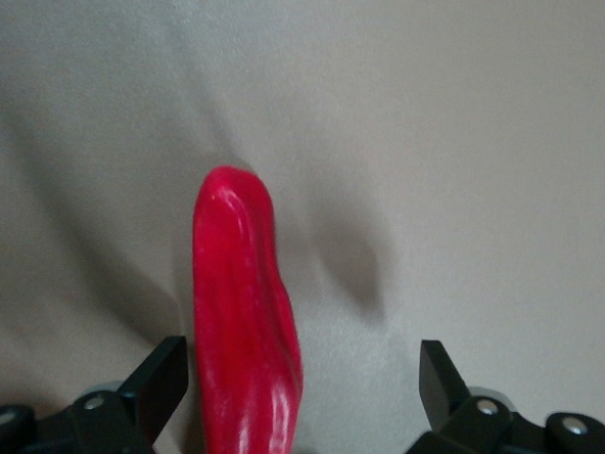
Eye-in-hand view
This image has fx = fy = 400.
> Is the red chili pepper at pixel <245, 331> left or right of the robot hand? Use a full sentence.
The side of the gripper that the red chili pepper at pixel <245, 331> is on is the left.
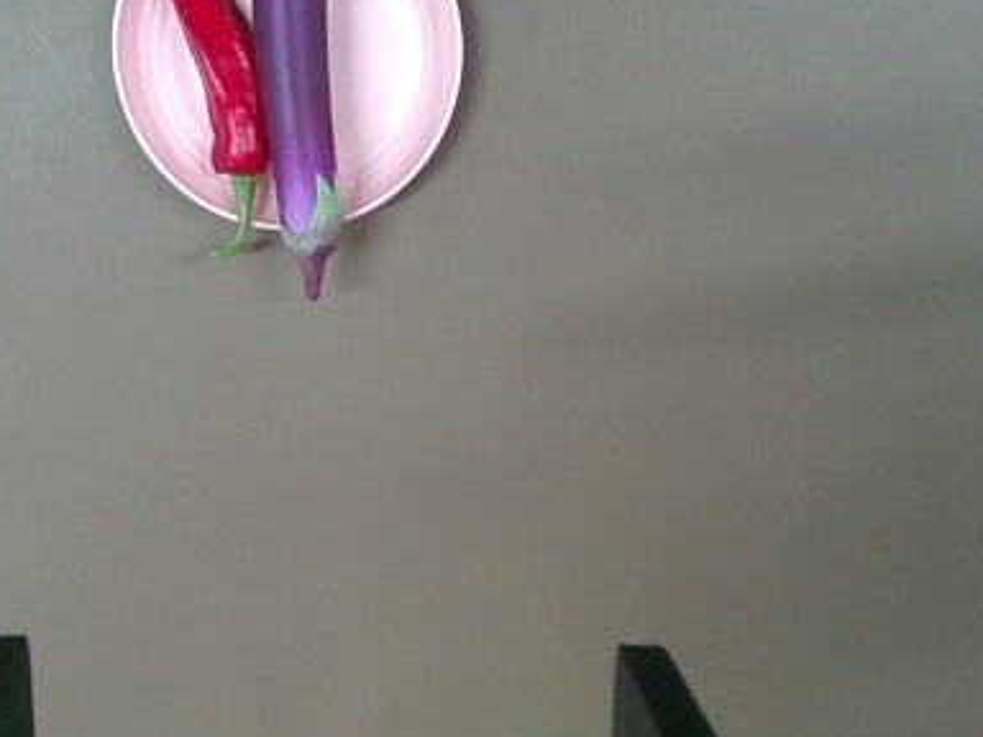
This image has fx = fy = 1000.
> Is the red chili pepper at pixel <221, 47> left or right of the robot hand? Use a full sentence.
The side of the gripper that the red chili pepper at pixel <221, 47> is on is the left.
